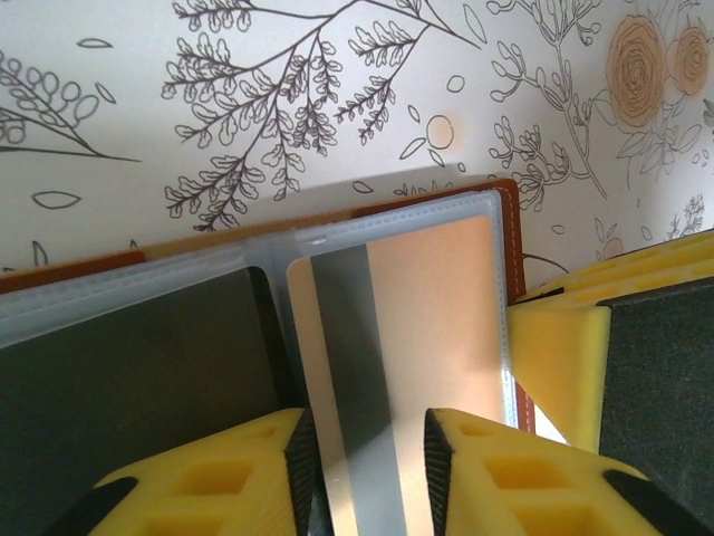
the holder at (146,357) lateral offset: Left 4 cm
